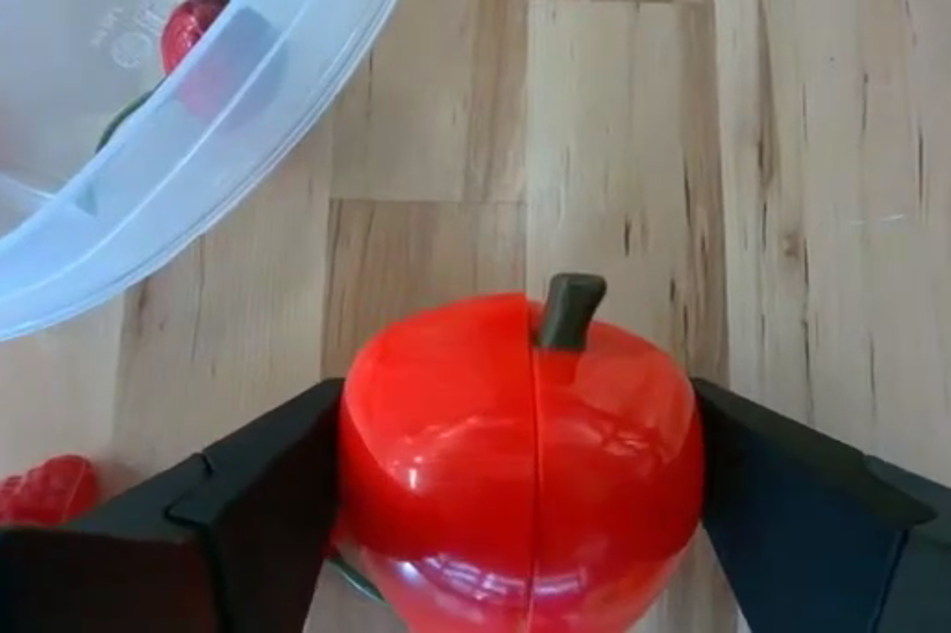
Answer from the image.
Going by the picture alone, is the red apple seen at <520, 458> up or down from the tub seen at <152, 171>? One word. Down
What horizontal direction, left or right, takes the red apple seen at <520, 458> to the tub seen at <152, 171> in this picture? Left
